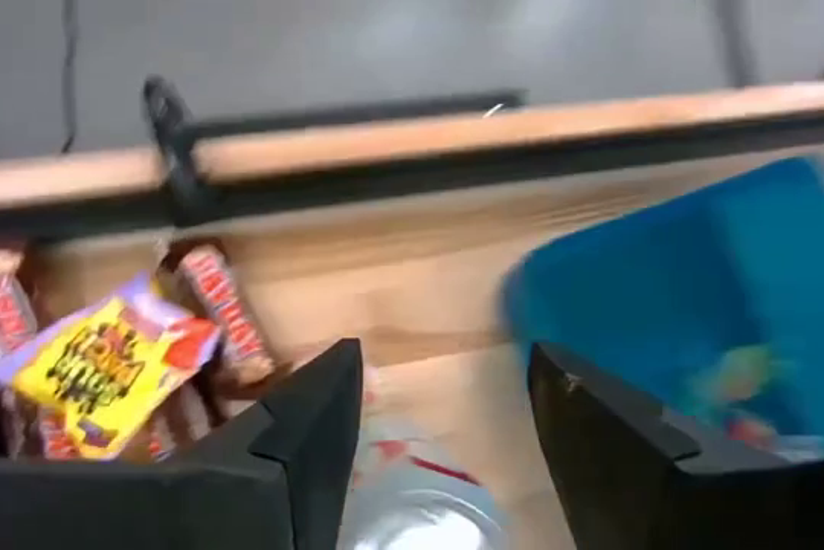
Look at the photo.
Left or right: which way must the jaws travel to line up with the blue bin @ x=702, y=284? right
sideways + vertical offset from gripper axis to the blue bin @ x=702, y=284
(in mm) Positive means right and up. (182, -57)
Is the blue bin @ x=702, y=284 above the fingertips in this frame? yes
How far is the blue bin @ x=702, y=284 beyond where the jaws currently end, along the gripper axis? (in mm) 203
